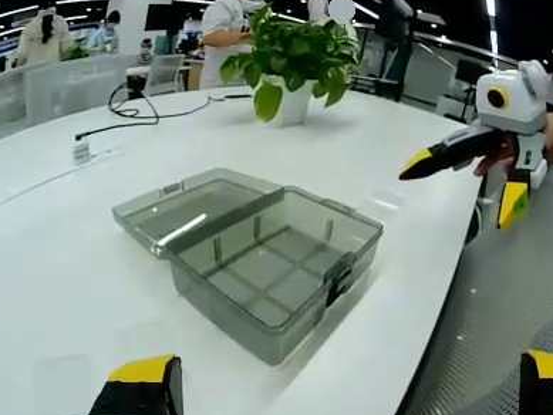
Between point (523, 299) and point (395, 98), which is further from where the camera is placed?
point (395, 98)

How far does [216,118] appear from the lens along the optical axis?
0.797m

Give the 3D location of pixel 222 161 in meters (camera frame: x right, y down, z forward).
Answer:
(-0.096, -0.080, 0.515)

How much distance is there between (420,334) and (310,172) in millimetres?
337

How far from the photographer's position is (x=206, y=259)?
262mm

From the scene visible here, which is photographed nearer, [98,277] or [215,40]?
[98,277]

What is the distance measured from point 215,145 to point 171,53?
3.686 metres

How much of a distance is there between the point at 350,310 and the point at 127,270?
0.211 meters

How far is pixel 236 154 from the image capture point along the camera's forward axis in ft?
1.804

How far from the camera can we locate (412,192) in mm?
468

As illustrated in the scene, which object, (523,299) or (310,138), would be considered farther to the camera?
(310,138)

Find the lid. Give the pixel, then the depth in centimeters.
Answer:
(188, 208), 31.9 centimeters

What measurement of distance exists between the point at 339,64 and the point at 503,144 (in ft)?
1.627

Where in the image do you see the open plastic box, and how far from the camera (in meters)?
(267, 269), 0.277 meters

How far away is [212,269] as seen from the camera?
26.8cm

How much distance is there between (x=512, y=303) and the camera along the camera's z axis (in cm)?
17.2

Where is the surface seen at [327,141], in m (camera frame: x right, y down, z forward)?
(0.116, -0.155, 0.683)

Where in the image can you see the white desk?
[16,287]

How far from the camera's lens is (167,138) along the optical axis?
0.618 meters

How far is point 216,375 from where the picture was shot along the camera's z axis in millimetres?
177
